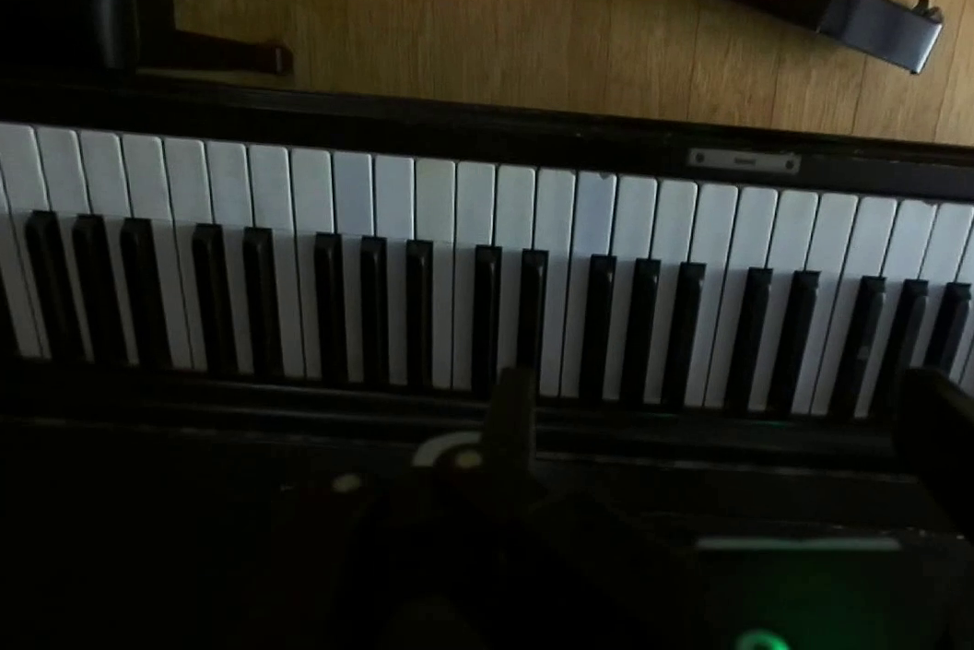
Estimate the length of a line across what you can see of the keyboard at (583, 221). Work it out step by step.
Real size ≈ 18.5 cm
Opposite edges: (568, 404), (592, 117)
Size in pixels = sqrt((592 - 568)^2 + (404 - 117)^2) = 288 px
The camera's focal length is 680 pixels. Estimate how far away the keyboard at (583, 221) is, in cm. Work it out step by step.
Distance from the camera = focal length * real size / size in pixels = 680 * 18.5 / 288 = 43.7 cm
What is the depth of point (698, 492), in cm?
41.1
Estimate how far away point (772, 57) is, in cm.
109.1
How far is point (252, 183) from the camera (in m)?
0.40
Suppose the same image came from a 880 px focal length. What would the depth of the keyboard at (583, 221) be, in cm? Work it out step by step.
Distance from the camera = focal length * real size / size in pixels = 880 * 18.5 / 288 = 56.5 cm
